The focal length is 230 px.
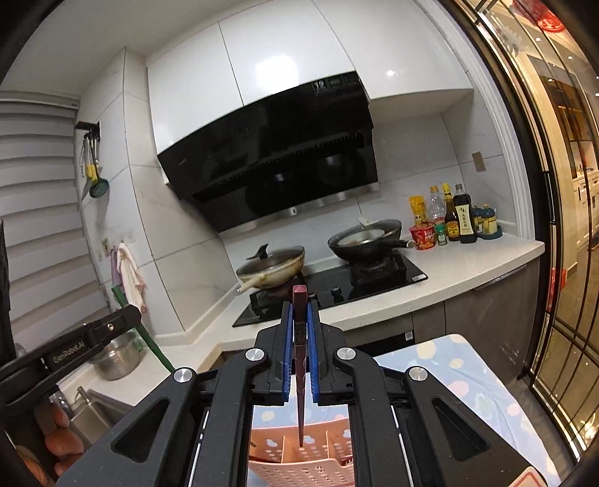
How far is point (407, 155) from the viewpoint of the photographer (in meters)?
1.077

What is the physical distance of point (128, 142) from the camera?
0.672 m

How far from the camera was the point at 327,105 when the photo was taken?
0.726 m

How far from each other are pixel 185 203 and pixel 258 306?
2.009ft

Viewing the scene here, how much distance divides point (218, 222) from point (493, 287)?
128.6 centimetres

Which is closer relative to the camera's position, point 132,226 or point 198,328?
point 132,226

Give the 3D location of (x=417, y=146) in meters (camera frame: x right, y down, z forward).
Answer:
(0.631, -0.573, 1.055)

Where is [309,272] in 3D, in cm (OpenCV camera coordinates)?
(4.7, 11.1, 123.8)

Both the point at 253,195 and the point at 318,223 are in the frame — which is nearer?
the point at 253,195

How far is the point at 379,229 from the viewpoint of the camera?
88.0cm

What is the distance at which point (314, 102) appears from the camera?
0.722 meters

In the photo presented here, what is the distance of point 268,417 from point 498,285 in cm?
82.6

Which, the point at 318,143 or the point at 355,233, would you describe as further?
the point at 355,233

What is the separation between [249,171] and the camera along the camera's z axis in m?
0.923

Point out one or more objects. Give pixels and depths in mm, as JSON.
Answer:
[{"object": "dark red chopstick", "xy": [300, 322], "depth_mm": 118}]

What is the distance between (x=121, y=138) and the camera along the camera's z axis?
2.151 feet

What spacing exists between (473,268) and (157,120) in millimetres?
1447

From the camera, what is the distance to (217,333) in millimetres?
833
